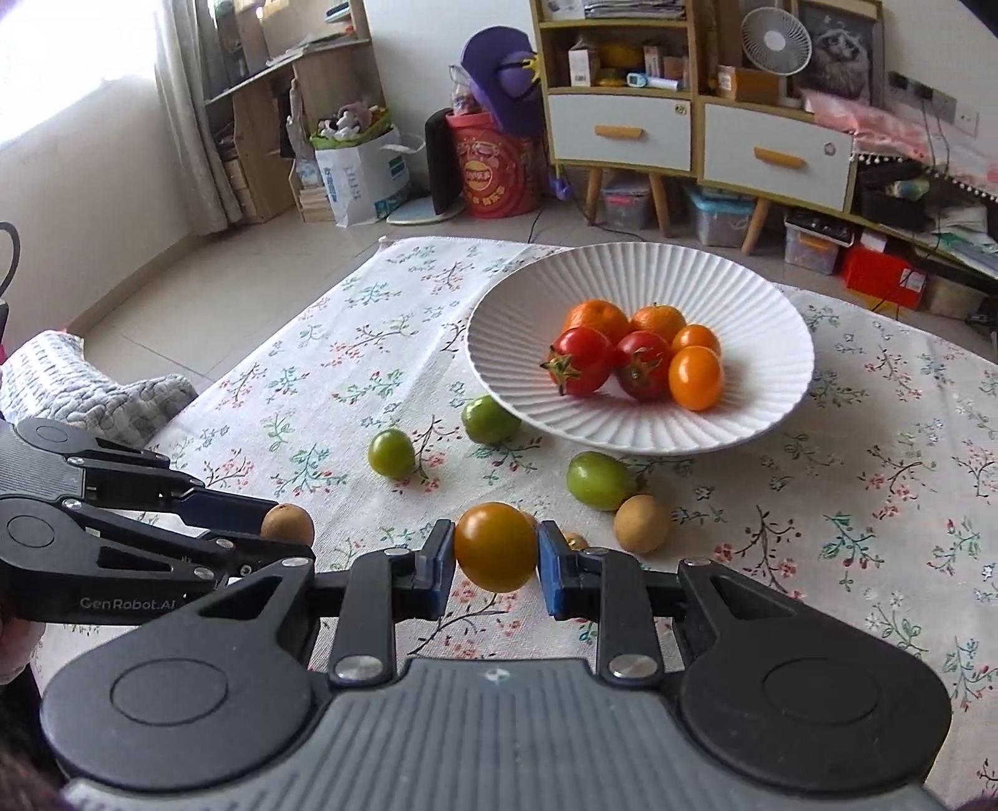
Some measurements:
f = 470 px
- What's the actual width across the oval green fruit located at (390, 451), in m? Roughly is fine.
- 0.03 meters
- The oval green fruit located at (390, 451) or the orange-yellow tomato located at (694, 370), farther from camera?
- the oval green fruit
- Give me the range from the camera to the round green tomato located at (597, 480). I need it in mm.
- 209 millimeters
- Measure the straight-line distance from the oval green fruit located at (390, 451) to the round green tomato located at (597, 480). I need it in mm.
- 111 millimeters
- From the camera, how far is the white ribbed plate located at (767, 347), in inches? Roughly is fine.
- 9 inches
